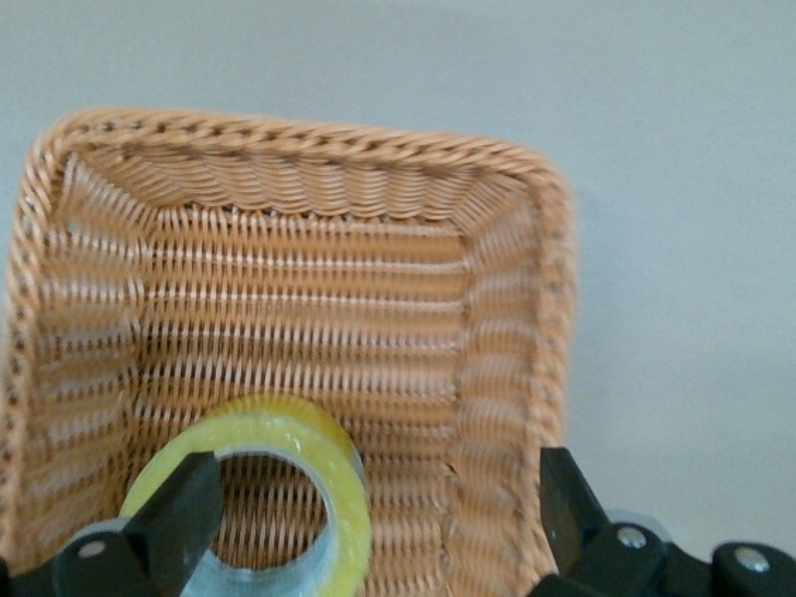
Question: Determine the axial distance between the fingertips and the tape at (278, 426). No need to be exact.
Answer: About 0.07 metres, forward only.

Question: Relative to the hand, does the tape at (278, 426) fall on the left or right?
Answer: Hmm, left.

